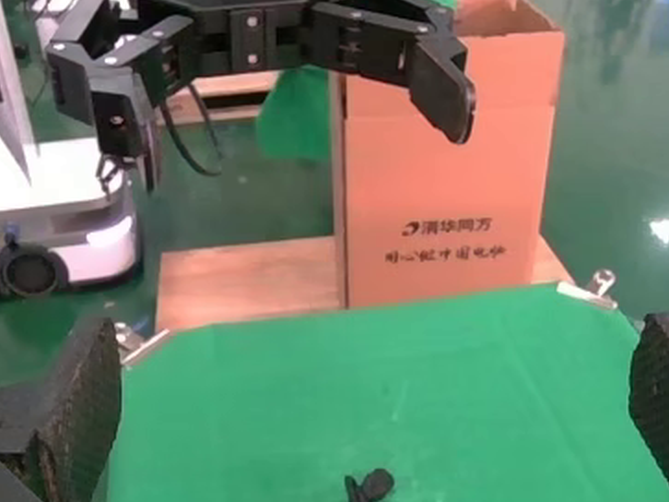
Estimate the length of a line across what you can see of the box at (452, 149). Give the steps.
Real span ≈ 42.1 cm
Edges: (336, 149), (550, 149)
Span in pixels = 550 - 336 = 214 px
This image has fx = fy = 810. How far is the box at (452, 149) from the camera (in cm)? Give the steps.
Depth = focal length × real span / span in pixels = 810 × 42.1 / 214 = 159.4 cm
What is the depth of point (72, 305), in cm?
231.9
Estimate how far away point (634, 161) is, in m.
2.572
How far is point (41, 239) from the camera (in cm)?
229.0
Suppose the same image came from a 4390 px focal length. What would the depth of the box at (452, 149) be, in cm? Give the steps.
Depth = focal length × real span / span in pixels = 4390 × 42.1 / 214 = 863.6 cm
